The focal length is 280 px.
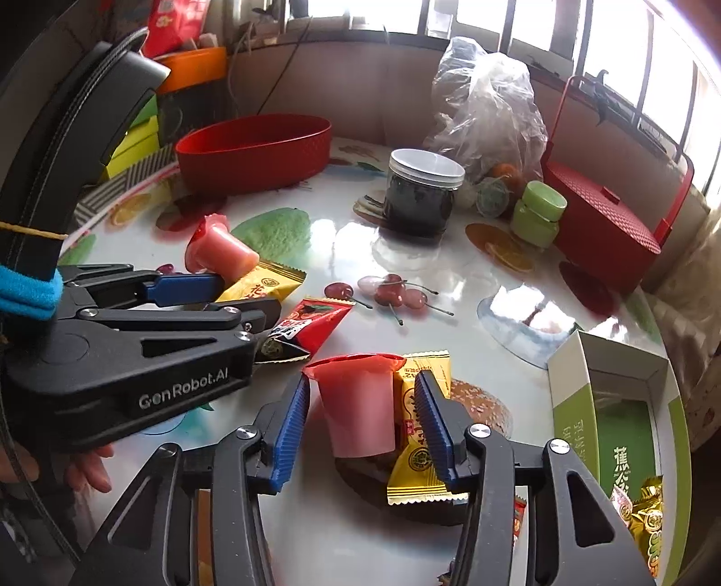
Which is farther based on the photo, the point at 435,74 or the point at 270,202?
the point at 435,74

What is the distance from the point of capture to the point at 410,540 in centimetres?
9.2

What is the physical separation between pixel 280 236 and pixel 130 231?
187mm

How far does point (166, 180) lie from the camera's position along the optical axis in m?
0.30

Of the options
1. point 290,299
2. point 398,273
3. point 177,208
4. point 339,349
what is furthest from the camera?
point 177,208

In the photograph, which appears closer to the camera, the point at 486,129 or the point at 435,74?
the point at 486,129

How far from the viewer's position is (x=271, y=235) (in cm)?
22.2

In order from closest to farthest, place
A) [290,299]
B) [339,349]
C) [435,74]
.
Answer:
[339,349]
[290,299]
[435,74]

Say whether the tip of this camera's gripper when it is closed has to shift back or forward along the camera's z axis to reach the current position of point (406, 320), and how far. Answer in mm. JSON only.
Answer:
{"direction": "forward", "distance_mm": 46}

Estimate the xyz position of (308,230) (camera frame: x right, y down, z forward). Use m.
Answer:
(-0.045, -0.066, 0.231)

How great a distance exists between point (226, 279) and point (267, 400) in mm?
82

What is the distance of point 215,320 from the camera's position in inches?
3.75

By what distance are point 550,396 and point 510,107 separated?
295 millimetres

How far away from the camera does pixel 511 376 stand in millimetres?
153

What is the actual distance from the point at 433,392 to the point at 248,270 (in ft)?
0.44

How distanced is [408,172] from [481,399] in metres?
0.18

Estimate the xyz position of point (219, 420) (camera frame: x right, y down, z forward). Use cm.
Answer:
(-7.3, 5.9, 12.1)

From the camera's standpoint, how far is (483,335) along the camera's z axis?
6.79 inches

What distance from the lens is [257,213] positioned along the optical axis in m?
0.24

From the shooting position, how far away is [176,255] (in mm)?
200

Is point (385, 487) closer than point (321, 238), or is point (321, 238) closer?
point (385, 487)

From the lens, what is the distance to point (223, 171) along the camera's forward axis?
243 millimetres

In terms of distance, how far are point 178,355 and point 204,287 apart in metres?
0.11

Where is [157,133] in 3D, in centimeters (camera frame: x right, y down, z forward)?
(-37.6, -32.2, 33.6)

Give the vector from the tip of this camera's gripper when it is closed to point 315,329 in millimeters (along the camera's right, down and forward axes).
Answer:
(-25, -24, 15)

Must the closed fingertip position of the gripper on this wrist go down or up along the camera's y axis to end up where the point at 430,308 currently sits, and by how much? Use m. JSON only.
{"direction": "up", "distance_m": 0.035}

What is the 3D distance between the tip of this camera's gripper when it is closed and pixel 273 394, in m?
0.05
